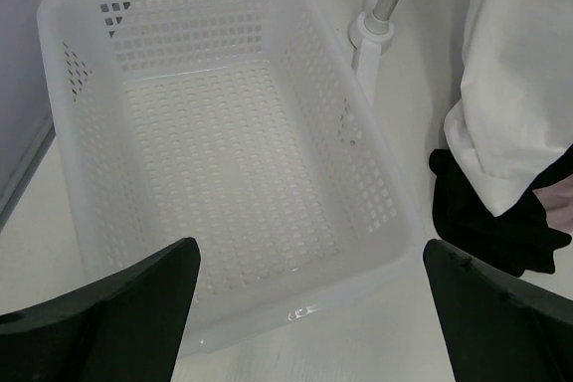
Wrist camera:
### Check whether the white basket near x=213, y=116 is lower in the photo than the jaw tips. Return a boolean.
False.

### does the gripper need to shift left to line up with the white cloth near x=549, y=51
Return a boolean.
False

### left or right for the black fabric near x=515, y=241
Right.

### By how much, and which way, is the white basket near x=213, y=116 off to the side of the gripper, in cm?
Left by 12 centimeters.

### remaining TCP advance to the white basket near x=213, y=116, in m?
Approximately 0.28 meters.

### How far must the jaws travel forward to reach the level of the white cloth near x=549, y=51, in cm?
Approximately 31 centimeters.

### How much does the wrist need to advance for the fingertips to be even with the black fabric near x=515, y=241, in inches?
Approximately 7 inches.

